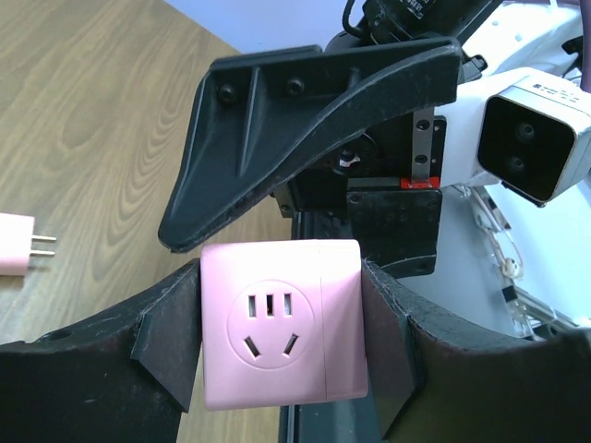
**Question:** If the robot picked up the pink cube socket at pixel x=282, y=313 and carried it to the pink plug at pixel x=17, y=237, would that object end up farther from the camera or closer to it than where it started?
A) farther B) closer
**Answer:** A

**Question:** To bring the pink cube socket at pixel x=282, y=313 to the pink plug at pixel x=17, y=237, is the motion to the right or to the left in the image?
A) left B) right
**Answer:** A

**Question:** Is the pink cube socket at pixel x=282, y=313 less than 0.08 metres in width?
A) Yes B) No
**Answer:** A

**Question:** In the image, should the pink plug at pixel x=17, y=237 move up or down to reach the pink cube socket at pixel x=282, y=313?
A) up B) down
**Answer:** B

